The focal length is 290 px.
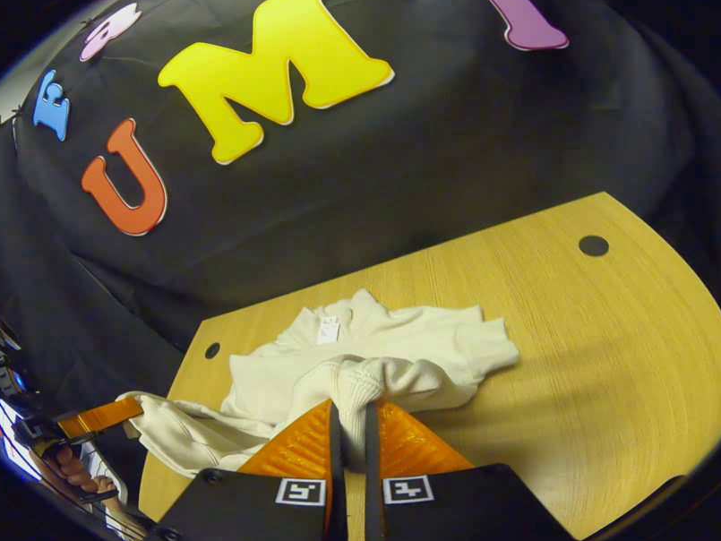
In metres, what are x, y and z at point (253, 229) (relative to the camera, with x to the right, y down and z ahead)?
(-0.226, -0.099, 0.568)

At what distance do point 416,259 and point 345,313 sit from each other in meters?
0.189

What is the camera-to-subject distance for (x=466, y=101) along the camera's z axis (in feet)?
1.218

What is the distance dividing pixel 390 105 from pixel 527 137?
0.252 m

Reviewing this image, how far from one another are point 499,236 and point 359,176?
0.957 feet

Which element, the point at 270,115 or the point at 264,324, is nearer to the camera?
the point at 270,115

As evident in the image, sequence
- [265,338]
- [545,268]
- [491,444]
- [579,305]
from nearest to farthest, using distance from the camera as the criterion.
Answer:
[491,444] < [579,305] < [545,268] < [265,338]

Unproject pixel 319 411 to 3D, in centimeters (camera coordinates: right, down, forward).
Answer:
(-1.8, 7.2, 11.4)

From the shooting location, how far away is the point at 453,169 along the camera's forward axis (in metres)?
0.461

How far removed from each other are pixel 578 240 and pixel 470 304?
247mm

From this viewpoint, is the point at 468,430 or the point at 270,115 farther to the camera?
the point at 270,115

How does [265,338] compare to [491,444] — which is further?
[265,338]

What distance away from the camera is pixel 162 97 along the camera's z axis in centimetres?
36.2

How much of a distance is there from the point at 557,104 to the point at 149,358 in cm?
136.2

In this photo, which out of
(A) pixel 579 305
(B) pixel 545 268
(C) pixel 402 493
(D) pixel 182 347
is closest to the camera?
(C) pixel 402 493

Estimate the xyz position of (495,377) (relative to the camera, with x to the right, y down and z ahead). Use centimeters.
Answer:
(16.7, 14.7, 30.0)

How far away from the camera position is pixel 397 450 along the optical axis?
0.083m

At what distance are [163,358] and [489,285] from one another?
103.9 cm

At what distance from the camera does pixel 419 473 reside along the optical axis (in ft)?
0.221

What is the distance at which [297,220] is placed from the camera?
55.2 cm

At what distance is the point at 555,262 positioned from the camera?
38.9cm

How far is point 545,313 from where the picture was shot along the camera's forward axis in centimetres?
33.2

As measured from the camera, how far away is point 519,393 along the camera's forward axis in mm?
269
